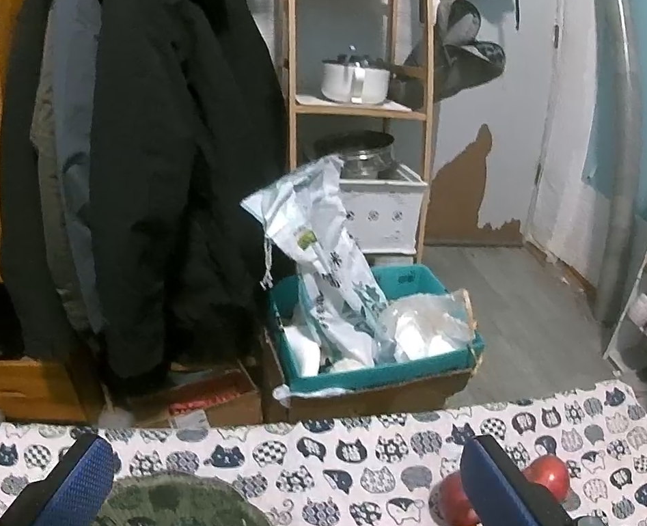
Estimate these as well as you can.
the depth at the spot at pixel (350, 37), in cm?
I'd say 99.0 cm.

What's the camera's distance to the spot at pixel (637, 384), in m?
About 1.052 m from the camera.

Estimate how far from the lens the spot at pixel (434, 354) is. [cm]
Looks like 65.9 cm.

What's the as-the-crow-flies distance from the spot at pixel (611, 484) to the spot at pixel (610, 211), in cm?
They're about 130.6 cm apart.

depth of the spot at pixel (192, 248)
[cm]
The camera is 69.3 cm from the spot at pixel (192, 248).

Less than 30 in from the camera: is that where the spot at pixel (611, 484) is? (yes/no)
yes

